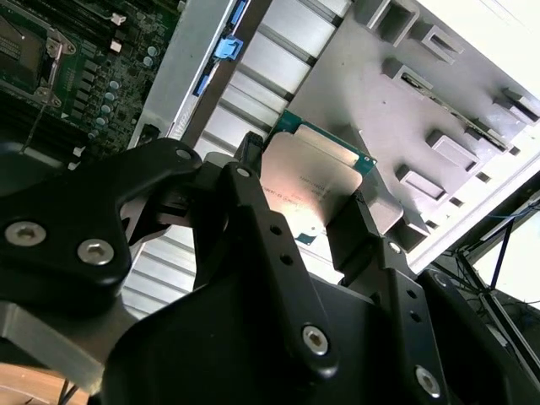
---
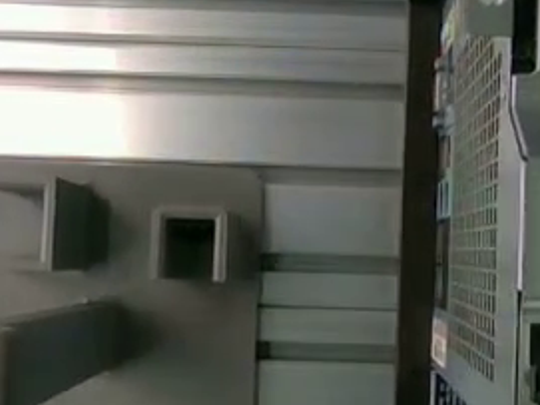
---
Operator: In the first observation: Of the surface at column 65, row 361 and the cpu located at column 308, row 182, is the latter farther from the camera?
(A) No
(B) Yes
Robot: B
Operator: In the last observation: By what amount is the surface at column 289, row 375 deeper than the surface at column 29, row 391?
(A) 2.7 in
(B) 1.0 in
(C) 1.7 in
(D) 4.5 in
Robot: D
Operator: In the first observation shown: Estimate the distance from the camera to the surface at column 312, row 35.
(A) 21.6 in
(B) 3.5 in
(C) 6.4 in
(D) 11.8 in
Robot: D
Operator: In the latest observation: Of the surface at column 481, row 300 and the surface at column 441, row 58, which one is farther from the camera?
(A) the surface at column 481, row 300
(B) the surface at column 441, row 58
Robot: B
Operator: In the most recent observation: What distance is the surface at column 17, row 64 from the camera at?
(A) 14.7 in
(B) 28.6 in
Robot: A
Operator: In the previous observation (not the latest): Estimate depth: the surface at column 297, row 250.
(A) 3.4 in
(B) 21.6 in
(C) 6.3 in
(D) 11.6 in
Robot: A
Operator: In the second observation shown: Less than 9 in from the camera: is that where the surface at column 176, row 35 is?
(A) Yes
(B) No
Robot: B
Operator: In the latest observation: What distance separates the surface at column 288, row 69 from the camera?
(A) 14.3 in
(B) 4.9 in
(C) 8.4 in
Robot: A
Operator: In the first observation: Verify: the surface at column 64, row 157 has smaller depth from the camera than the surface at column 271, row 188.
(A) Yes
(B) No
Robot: B
